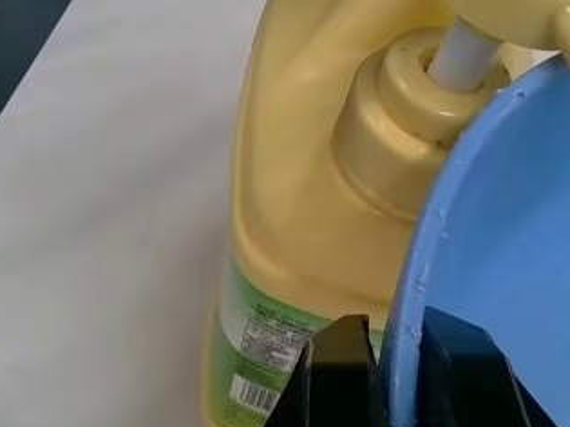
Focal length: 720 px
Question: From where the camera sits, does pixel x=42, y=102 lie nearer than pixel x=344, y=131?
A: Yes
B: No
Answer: B

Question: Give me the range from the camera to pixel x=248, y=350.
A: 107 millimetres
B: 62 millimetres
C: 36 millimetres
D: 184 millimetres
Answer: D

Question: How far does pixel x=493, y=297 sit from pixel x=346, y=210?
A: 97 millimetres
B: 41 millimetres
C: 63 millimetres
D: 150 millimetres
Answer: B

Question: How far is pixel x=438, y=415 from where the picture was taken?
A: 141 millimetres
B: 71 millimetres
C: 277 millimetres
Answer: B

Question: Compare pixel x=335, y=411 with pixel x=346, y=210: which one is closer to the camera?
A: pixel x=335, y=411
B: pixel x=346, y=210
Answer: A

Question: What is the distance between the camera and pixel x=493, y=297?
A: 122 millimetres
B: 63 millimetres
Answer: A

